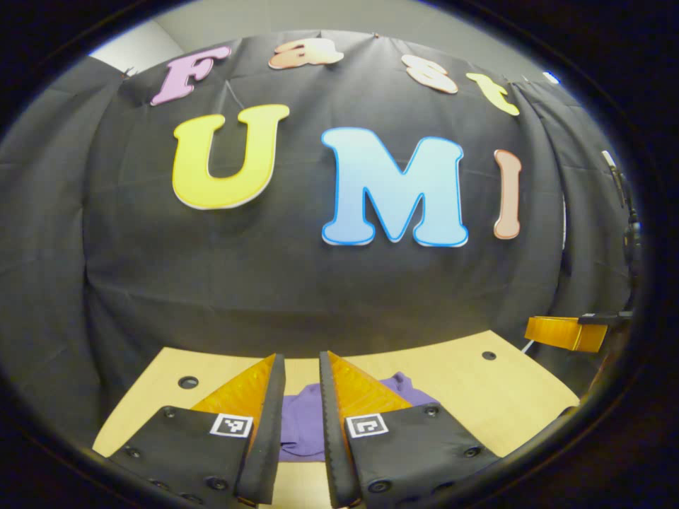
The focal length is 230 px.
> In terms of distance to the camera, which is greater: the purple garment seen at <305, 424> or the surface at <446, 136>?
The surface at <446, 136>.
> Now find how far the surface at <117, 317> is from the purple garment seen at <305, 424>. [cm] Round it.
About 79 centimetres.
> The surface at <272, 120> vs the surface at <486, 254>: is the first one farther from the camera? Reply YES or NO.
NO.
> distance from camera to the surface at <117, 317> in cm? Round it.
About 50 centimetres.
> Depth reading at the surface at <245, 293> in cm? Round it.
About 55 centimetres.
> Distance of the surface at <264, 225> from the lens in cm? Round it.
About 54 centimetres.
